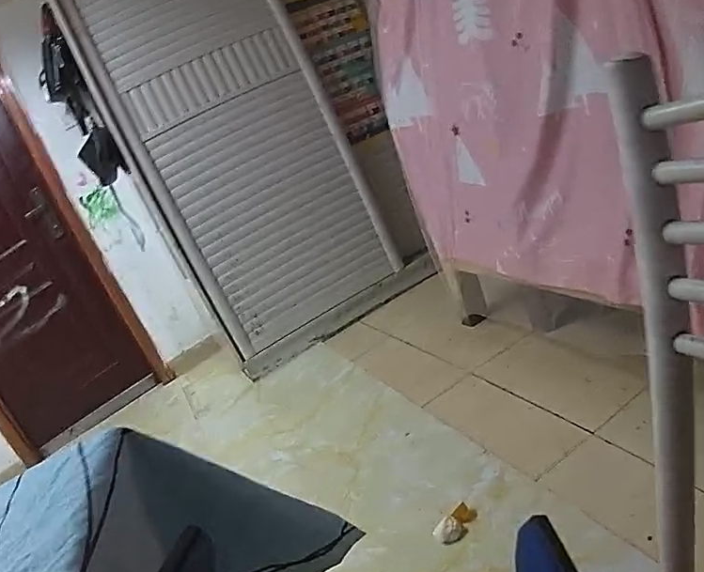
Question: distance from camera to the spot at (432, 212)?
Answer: 176 cm

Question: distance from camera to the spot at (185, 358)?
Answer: 272 cm

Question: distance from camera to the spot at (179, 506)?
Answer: 37 cm

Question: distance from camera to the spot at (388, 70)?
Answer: 168 cm

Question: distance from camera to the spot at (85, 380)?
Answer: 255 cm

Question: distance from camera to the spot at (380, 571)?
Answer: 109 cm

